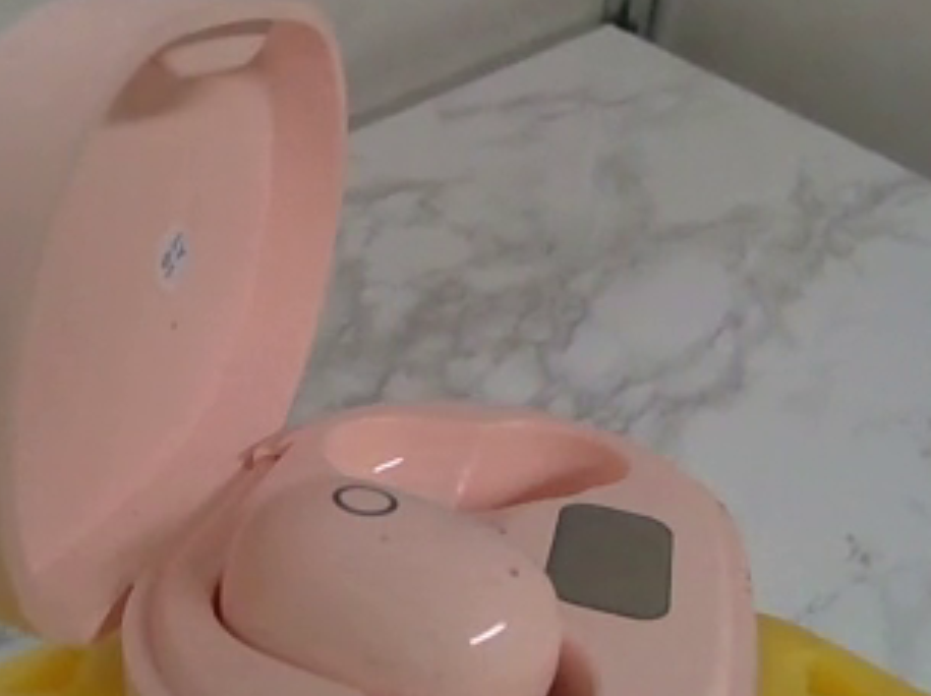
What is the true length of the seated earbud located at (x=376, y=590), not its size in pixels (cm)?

2.0

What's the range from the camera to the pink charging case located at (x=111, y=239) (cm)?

8.0

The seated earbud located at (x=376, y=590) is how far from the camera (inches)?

2.6

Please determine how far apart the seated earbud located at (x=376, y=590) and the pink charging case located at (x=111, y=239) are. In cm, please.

3.1

